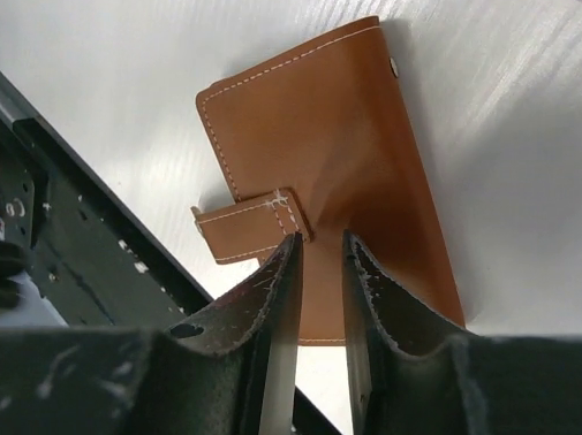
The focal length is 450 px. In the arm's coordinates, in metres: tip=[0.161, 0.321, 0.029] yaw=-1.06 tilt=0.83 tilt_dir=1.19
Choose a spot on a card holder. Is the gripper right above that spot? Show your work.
Card holder: at (334, 178)
Where the gripper would land: (330, 238)
Offset right in the image ~ 0.003 m
Offset up in the image ~ 0.021 m
Image right, in the arm's axes = (cos(yaw), sin(yaw)) = (cos(-1.06), sin(-1.06)) = (0.489, -0.872)
Image up, in the arm's axes = (-sin(yaw), cos(yaw)) = (0.872, 0.489)
Move = offset right * image right + offset up * image up = 0.003 * (0.489, -0.872) + 0.021 * (0.872, 0.489) = (0.020, 0.008) m
Target = tip + move = (0.161, 0.321) + (0.020, 0.008) = (0.181, 0.329) m
Length of the move = sqrt(0.020**2 + 0.008**2) = 0.022 m
Lined up (within 0.02 m)? 0.022 >= 0.02, so no
